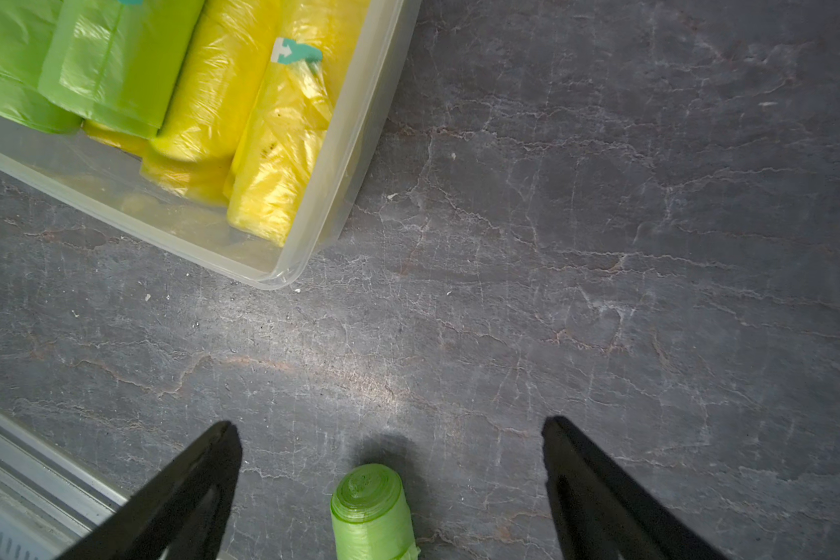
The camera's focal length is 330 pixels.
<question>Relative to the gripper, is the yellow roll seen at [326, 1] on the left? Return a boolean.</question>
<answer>True</answer>
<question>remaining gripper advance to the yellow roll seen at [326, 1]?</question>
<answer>~4 in.</answer>
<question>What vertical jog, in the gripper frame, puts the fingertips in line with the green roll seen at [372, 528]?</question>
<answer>Down: 5 in.</answer>
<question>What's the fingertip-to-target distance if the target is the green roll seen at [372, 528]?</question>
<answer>~6 in.</answer>
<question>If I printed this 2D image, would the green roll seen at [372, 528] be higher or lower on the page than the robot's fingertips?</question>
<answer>Lower.</answer>
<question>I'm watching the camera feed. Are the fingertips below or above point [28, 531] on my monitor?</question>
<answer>Above.</answer>
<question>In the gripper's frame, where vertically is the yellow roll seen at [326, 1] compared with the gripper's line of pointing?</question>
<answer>Up: 5 in.</answer>
